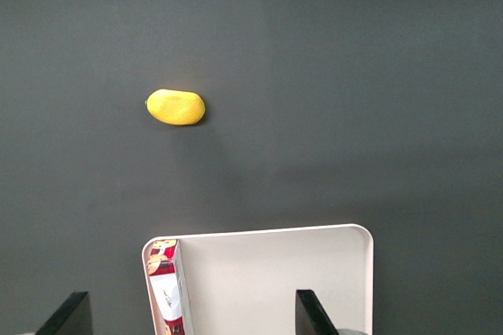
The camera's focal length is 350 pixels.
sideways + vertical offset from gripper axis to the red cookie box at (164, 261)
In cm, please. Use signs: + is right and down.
(-6.3, 12.6)
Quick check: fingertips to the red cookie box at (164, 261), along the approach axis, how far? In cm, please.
34.0
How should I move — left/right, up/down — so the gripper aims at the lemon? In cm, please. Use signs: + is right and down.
(-4.2, -9.7)
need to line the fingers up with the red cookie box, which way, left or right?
left
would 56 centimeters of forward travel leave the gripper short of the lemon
No
